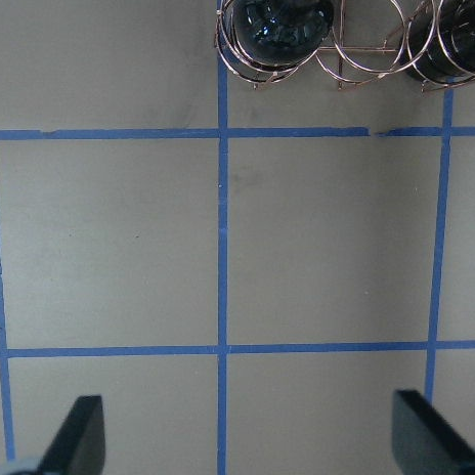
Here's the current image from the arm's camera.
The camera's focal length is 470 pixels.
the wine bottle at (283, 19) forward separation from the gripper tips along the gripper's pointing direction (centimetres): 16.3
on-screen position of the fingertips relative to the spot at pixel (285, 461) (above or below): above
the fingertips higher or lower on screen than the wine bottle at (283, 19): lower
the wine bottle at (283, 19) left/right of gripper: right
